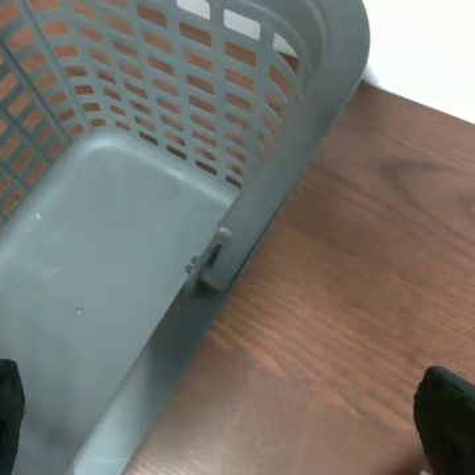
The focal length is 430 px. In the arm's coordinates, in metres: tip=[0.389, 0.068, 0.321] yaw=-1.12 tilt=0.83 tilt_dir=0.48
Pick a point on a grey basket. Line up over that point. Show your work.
Grey basket: at (99, 127)
Where the gripper would land: (232, 400)
Gap right in the image ≈ -0.141 m
Gap up in the image ≈ 0.271 m
Image right, in the arm's axes = (cos(yaw), sin(yaw)) = (cos(-1.12), sin(-1.12)) = (0.436, -0.900)
Image up, in the arm's axes = (-sin(yaw), cos(yaw)) = (0.900, 0.436)
Move = gap right × image right + gap up × image up = -0.141 × (0.436, -0.900) + 0.271 × (0.900, 0.436) = (0.182, 0.245) m
New position = tip + move = (0.389, 0.068) + (0.182, 0.245) = (0.571, 0.313) m
Distance to move = √(0.182² + 0.245²) = 0.305 m
Lined up before moving (within 0.02 m)? 0.305 ≥ 0.02, so no
